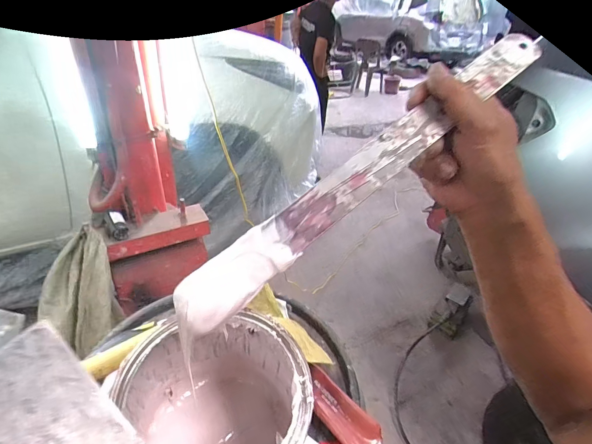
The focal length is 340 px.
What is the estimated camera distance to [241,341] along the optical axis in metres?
0.392

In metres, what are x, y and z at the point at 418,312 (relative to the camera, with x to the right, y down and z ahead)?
(0.634, 0.466, 1.783)

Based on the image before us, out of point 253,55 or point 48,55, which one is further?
point 253,55

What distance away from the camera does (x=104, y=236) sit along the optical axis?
68.4 cm

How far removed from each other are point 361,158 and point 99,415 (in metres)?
0.253

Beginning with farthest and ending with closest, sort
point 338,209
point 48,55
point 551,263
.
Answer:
point 48,55
point 551,263
point 338,209

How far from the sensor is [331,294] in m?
1.969

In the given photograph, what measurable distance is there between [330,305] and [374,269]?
1.094 ft

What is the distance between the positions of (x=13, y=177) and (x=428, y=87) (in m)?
1.500

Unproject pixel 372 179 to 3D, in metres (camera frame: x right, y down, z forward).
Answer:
(0.056, -0.031, 0.251)

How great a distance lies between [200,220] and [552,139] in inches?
44.57

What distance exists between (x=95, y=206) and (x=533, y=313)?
0.730 m

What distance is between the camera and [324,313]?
1892 millimetres

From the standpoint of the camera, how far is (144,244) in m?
0.715

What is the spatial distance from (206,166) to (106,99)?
0.850 m

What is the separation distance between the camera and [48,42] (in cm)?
106.1

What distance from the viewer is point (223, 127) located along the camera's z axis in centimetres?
146.4

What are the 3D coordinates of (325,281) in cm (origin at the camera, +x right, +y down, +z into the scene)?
(17.1, 34.7, 202.8)

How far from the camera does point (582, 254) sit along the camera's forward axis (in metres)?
0.782

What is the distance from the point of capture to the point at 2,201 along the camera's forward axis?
127.0cm

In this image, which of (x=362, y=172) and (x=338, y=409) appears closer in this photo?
(x=362, y=172)

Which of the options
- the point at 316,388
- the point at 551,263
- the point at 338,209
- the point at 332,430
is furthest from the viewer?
the point at 316,388

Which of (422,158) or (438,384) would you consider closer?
(422,158)
